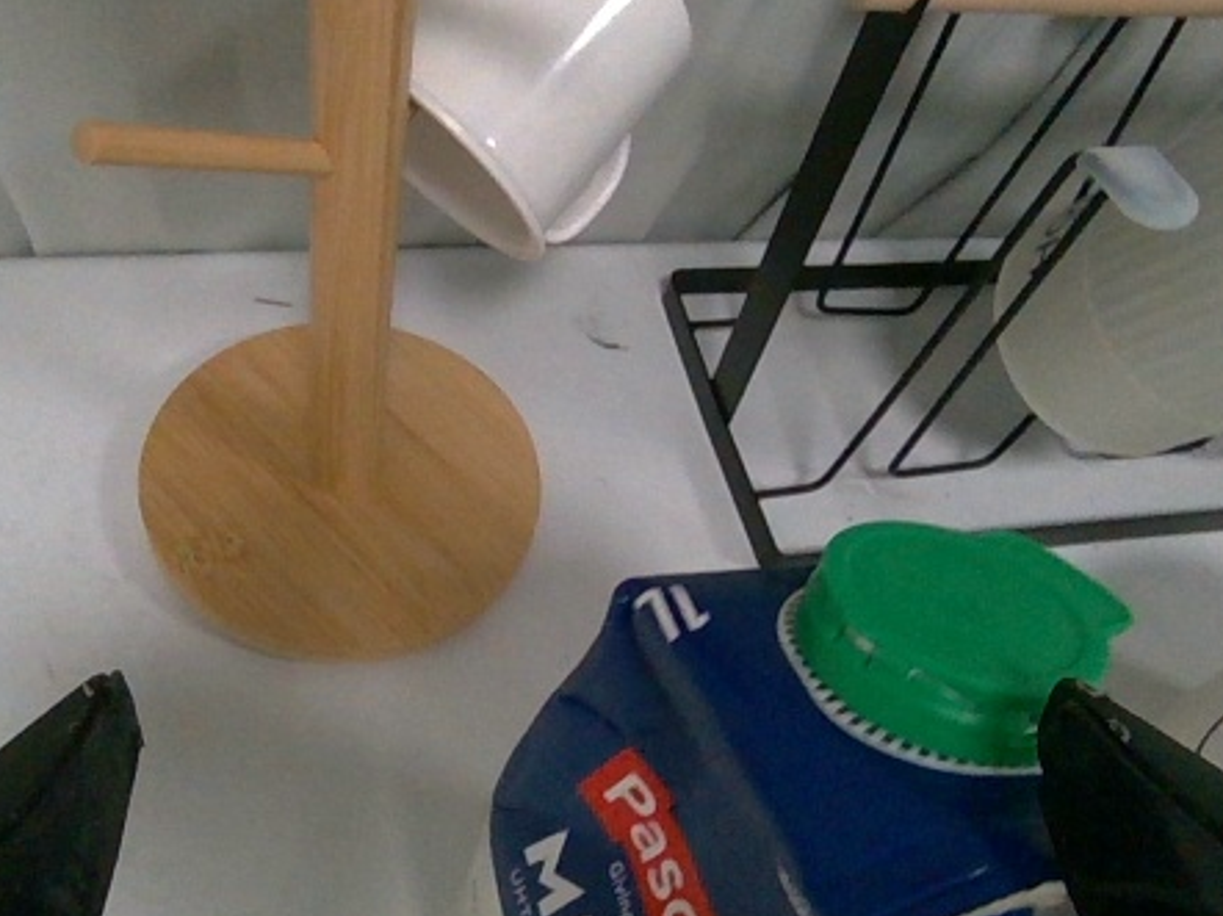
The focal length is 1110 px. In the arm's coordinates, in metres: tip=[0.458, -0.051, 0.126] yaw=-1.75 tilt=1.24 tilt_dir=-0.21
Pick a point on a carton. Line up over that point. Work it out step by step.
Carton: at (745, 911)
Where the gripper would land: below the image
Gap right in the image ≈ 0.028 m
Gap up in the image ≈ -0.007 m (as if seen from straight overhead; perspective puts the point's pixel above the landing spot)
Image right, in the arm's axes = (cos(yaw), sin(yaw)) = (cos(-1.75), sin(-1.75)) = (-0.178, -0.984)
Image up, in the arm's axes = (-sin(yaw), cos(yaw)) = (0.984, -0.178)
Move = gap right × image right + gap up × image up = 0.028 × (-0.178, -0.984) + (-0.007) × (0.984, -0.178) = (-0.012, -0.026) m
Target = tip + move = (0.458, -0.051) + (-0.012, -0.026) = (0.446, -0.077) m
Length of the move = √((-0.012)² + (-0.026)²) = 0.029 m
Lined up before moving (within 0.02 m)? 0.029 ≥ 0.02, so no
